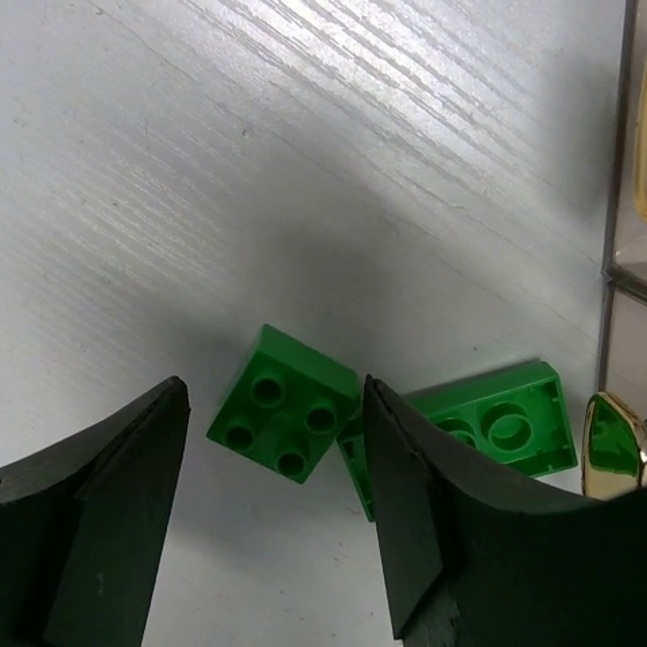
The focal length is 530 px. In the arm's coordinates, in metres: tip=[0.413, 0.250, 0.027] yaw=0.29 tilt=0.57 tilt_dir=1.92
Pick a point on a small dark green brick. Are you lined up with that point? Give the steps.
Small dark green brick: at (283, 425)
Spot straight below the gripper: (274, 390)
Gap right in the image ≈ 0.003 m
Gap up in the image ≈ -0.006 m
Image right, in the arm's axes = (cos(yaw), sin(yaw)) = (cos(0.29), sin(0.29)) = (0.958, 0.286)
Image up, in the arm's axes = (-sin(yaw), cos(yaw)) = (-0.286, 0.958)
Move = gap right × image right + gap up × image up = 0.003 × (0.958, 0.286) + (-0.006) × (-0.286, 0.958) = (0.005, -0.005) m
Goal = tip + move = (0.413, 0.250) + (0.005, -0.005) = (0.418, 0.245) m
Distance to move = √(0.005² + (-0.005)²) = 0.007 m
Lined up (within 0.02 m)? 0.007 < 0.02, so yes
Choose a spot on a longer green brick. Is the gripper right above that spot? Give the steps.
Longer green brick: at (485, 429)
Spot straight below the gripper: (274, 390)
Gap right in the image ≈ 0.060 m
Gap up in the image ≈ -0.011 m
Image right, in the arm's axes = (cos(yaw), sin(yaw)) = (cos(0.29), sin(0.29)) = (0.958, 0.286)
Image up, in the arm's axes = (-sin(yaw), cos(yaw)) = (-0.286, 0.958)
Move = gap right × image right + gap up × image up = 0.060 × (0.958, 0.286) + (-0.011) × (-0.286, 0.958) = (0.061, 0.007) m
Goal = tip + move = (0.413, 0.250) + (0.061, 0.007) = (0.474, 0.257) m
Distance to move = √(0.061² + 0.007²) = 0.061 m
Lined up (within 0.02 m)? 0.061 ≥ 0.02, so no
